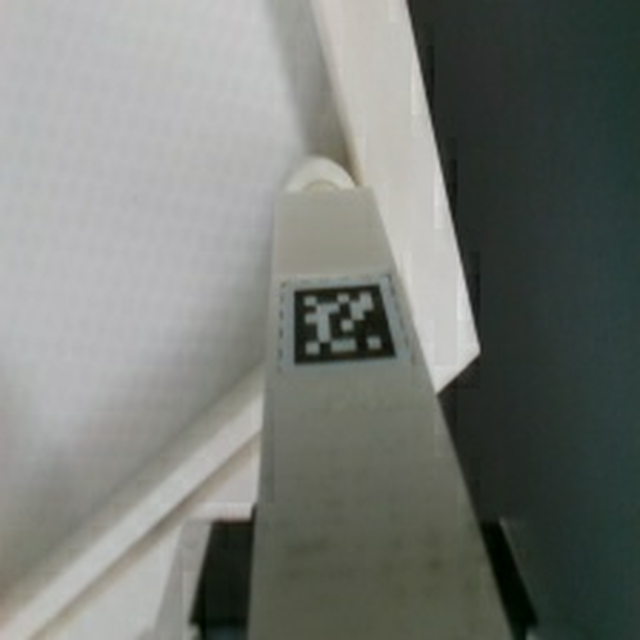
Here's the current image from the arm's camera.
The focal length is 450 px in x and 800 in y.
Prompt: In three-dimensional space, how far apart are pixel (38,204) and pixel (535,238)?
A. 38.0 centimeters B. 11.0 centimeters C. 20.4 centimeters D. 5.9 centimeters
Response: C

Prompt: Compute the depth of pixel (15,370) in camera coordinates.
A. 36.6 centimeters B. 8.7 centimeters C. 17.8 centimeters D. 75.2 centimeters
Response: C

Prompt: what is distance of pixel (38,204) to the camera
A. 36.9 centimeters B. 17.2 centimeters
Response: B

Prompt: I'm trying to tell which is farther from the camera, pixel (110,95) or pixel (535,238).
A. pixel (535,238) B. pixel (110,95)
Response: A

